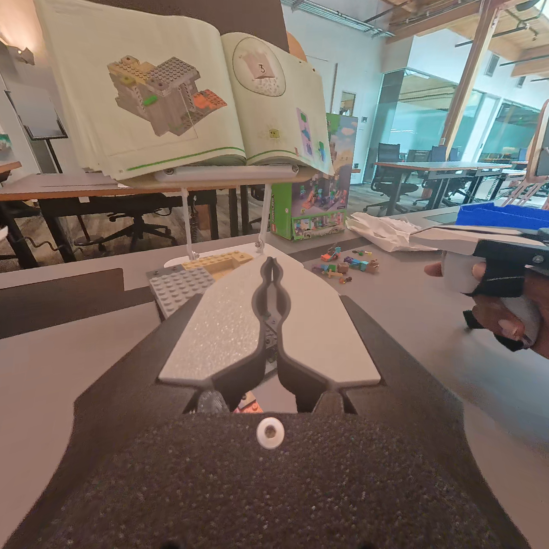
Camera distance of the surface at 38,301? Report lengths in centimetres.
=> Roughly 32.2cm.
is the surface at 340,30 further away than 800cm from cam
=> No.
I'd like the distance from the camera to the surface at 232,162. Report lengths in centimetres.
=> Roughly 32.3cm.
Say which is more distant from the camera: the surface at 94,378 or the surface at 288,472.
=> The surface at 94,378.
